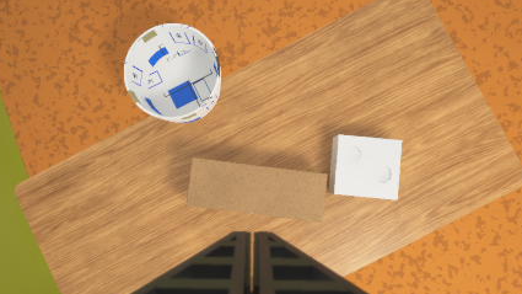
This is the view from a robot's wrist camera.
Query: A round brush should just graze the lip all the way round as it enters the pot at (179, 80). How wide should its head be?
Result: ~4.6in.
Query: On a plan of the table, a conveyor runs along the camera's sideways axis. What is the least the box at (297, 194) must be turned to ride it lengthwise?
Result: ~7°.
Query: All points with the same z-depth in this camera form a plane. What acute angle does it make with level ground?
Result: ~6°.
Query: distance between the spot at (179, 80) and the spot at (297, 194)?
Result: ~9.2in.
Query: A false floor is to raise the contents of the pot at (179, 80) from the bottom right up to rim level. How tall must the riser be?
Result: ~2.4in.
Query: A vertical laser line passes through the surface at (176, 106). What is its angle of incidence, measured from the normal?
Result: ~0°.
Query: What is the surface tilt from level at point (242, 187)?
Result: ~0°.
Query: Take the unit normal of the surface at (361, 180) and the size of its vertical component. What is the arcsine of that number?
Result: ~90°.
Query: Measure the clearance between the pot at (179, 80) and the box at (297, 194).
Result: ~2.0in.
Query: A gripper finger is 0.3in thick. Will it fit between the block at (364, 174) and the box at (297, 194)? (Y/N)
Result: Y.
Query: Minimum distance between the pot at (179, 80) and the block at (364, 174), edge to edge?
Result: ~6.7in.
